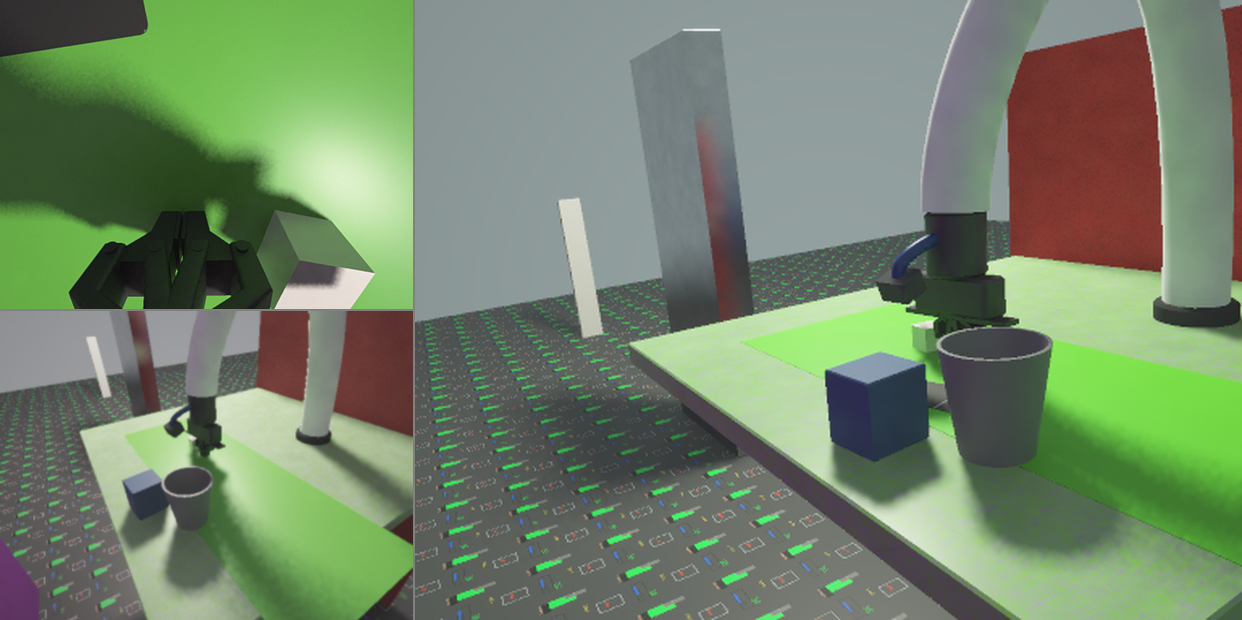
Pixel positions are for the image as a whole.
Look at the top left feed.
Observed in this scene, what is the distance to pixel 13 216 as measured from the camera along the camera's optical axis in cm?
9.6

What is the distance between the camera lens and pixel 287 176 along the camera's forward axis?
8.9 centimetres

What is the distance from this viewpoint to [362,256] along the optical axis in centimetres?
10.5

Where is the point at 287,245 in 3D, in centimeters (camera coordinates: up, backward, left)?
(-3.4, -7.9, -3.0)

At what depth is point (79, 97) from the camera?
0.254 ft

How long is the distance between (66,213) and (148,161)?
0.153 ft

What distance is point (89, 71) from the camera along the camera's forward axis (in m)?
0.074

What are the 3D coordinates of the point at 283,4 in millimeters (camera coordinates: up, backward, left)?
(47, -67, -24)

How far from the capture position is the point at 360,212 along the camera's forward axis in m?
0.095

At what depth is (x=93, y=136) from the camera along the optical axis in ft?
0.272

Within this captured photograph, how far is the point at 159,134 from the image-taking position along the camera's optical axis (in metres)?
0.082
